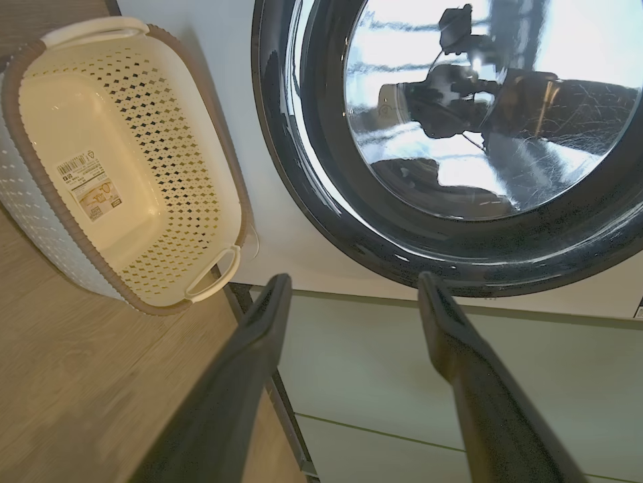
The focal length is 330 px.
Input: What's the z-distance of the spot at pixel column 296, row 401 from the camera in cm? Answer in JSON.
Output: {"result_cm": 82.9}
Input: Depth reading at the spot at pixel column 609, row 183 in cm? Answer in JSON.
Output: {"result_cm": 32.8}
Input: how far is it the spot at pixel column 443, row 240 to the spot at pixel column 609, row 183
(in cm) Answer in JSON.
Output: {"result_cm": 19.4}
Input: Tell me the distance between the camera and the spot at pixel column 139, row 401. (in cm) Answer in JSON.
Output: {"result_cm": 54.5}
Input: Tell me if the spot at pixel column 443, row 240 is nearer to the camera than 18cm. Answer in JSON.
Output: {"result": false}
